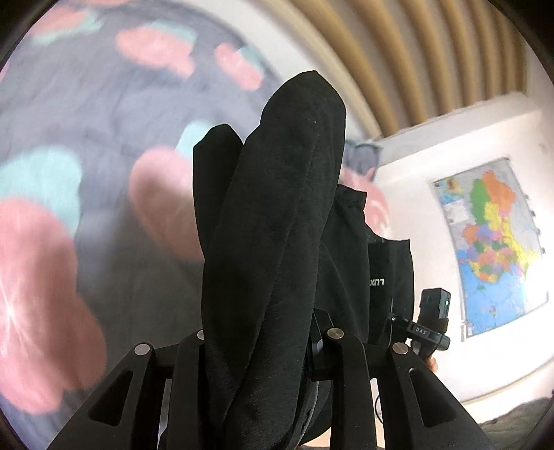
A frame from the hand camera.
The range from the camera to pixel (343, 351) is seven centimetres.
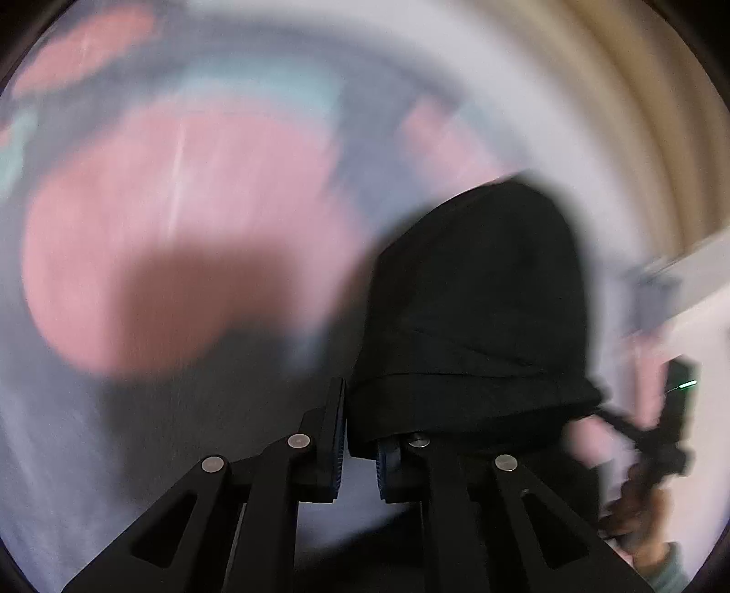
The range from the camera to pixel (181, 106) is fourteen centimetres.
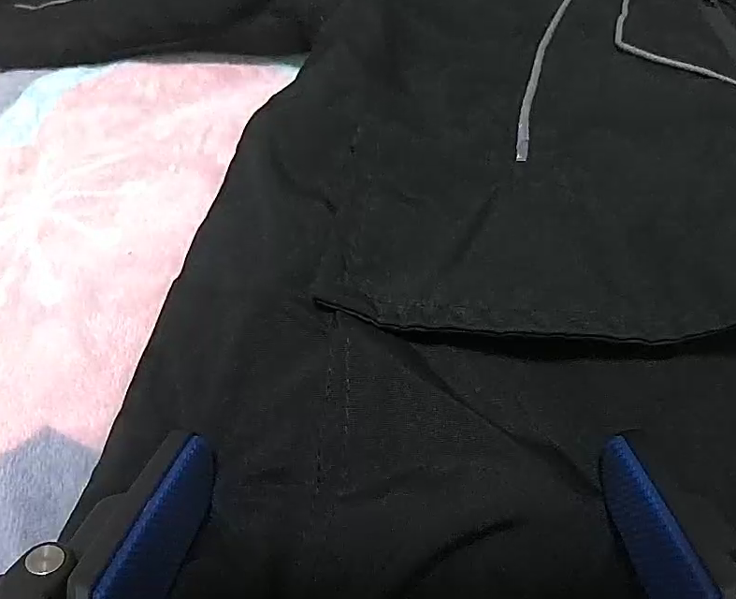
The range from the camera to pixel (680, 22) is twenty-one centimetres.
